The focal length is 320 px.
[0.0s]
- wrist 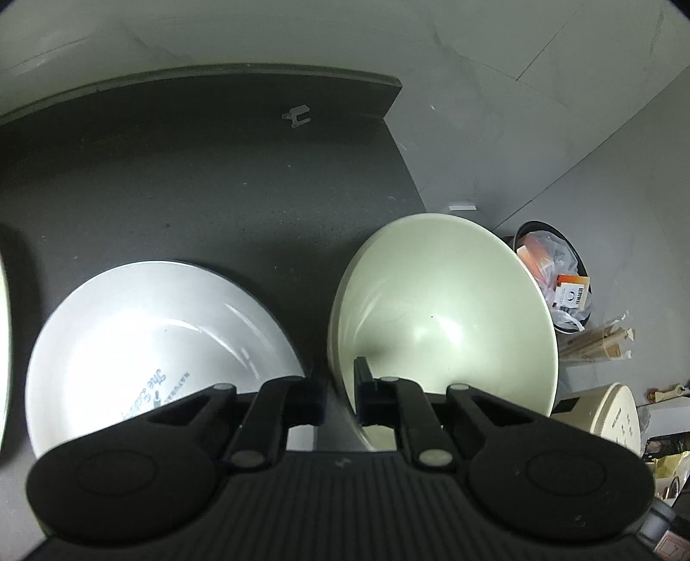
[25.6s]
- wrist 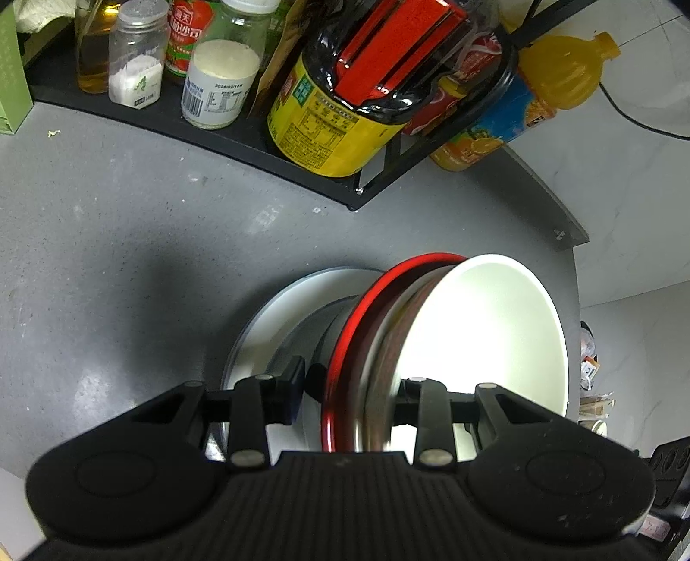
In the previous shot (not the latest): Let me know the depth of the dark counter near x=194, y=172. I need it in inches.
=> ~8.7 inches
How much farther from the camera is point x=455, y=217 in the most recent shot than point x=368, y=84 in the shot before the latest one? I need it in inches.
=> 4.2 inches
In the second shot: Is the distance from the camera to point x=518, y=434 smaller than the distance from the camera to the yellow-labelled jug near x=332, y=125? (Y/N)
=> Y
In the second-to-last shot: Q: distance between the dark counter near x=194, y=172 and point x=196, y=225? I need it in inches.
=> ~1.9 inches
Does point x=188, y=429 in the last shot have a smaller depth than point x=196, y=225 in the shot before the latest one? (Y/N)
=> Y
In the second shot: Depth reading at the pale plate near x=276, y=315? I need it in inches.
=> ~7.4 inches
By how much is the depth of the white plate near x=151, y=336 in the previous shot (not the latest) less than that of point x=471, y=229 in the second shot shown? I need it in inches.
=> 8.7 inches
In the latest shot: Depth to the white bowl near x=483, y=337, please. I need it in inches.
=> ~7.7 inches
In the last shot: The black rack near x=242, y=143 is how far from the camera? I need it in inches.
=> ~8.8 inches
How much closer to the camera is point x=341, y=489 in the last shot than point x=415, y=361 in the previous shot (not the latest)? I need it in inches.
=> 6.1 inches
